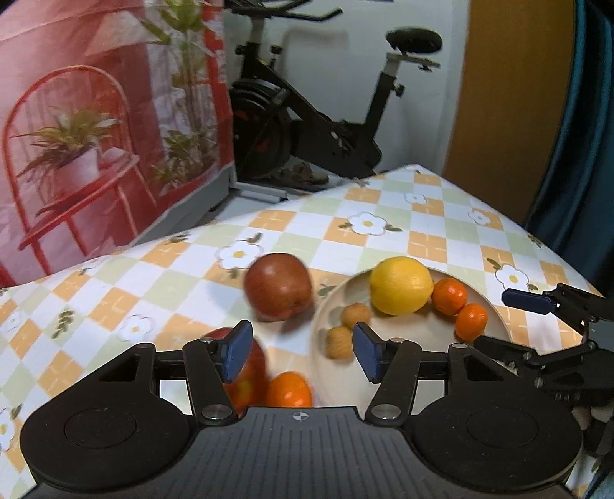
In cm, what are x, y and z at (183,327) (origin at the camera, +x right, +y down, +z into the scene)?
(-11.9, 6.9, 27.0)

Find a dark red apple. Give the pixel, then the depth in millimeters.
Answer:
(278, 286), 246 millimeters

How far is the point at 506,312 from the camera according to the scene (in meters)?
0.267

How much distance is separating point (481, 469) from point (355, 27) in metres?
1.436

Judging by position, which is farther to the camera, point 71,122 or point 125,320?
point 71,122

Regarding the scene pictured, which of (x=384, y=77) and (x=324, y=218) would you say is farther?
(x=384, y=77)

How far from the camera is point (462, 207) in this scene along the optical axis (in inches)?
16.95

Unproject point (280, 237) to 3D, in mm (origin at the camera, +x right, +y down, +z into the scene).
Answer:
(-27, -29, 374)

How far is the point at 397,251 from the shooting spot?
34.8 cm

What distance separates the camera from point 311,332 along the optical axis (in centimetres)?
23.4

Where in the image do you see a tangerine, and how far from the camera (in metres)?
(288,390), 0.195 metres

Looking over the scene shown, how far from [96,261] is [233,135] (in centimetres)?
105.6

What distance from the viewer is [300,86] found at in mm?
1258

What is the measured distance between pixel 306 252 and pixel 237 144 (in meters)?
1.089

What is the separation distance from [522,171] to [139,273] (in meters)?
0.931

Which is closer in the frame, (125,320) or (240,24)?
(125,320)

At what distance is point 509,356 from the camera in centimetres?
16.6

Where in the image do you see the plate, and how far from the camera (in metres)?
[318, 334], 0.240 metres

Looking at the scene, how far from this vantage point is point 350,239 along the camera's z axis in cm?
36.8

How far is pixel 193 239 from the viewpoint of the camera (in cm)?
37.9
